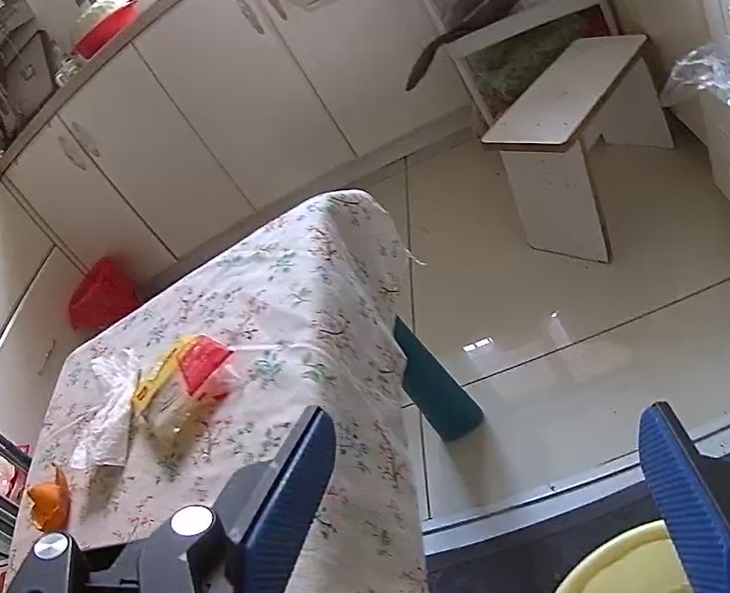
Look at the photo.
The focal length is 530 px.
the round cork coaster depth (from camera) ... Not in the image.
bench pixel ... (x=282, y=308)
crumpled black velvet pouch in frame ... N.
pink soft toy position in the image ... Pink soft toy not found.
